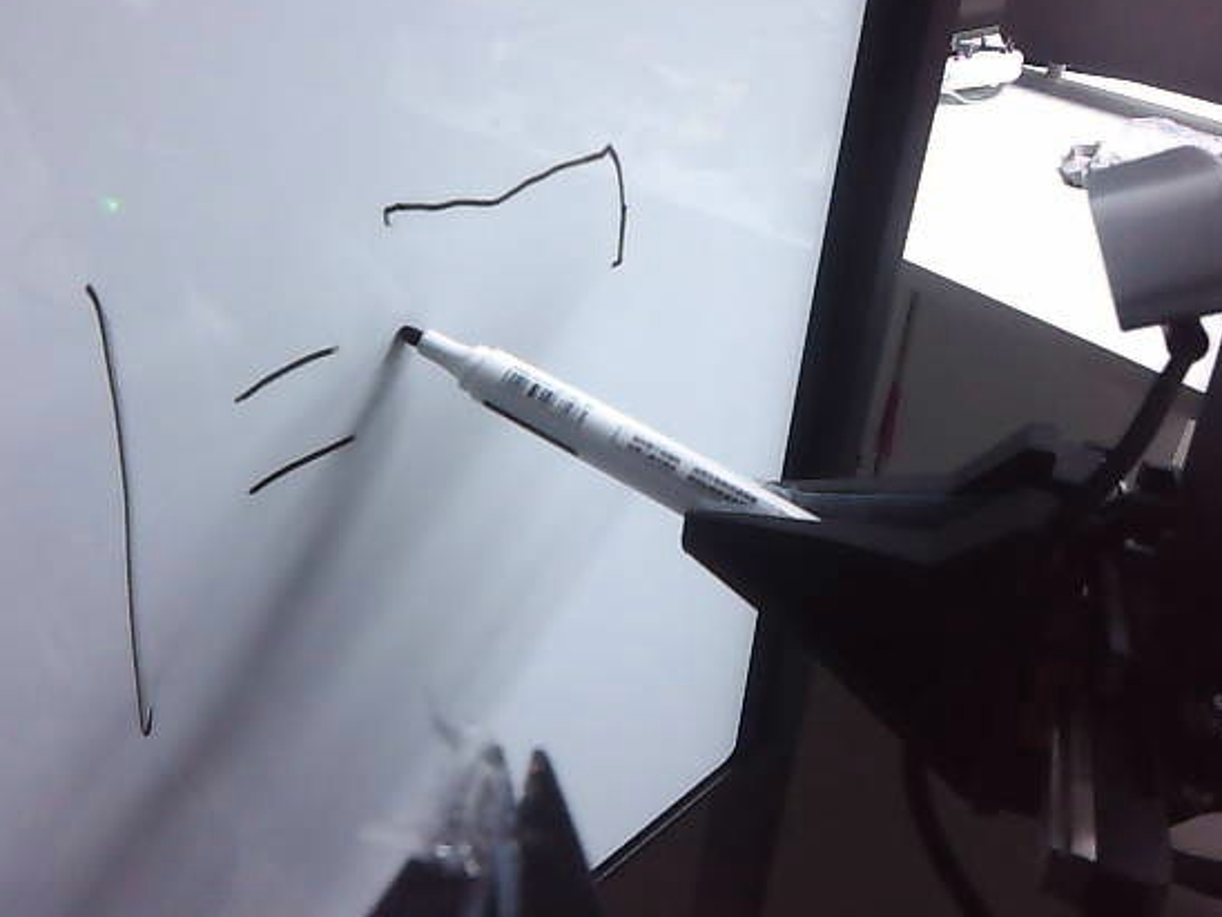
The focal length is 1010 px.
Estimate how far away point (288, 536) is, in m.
0.27
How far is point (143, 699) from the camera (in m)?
0.26
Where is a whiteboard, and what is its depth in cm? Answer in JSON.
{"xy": [170, 68], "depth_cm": 20.1}
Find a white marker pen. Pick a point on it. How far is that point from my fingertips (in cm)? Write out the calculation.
Where the fingertips would meet: pixel (508, 790), depth ≈ 9.5 cm
White marker pen: pixel (531, 398), depth ≈ 25.3 cm
Ahead = object depth - fingertip depth = 25.3 - 9.5 = 15.8 cm
Right of the fingertips ≈ -1.0 cm
Down from the fingertips ≈ -3.4 cm
Total distance = √(ahead² + right² + down²) = √(15.8² + (-1.0)² + (-3.4)²) = 16.2 cm
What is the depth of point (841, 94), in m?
0.36
